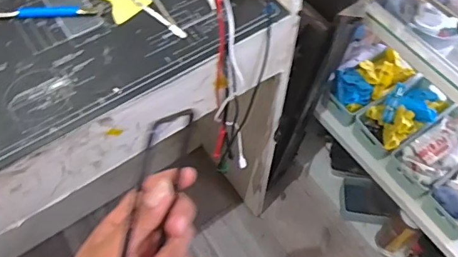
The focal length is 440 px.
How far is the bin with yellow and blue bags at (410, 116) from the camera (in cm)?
102.2
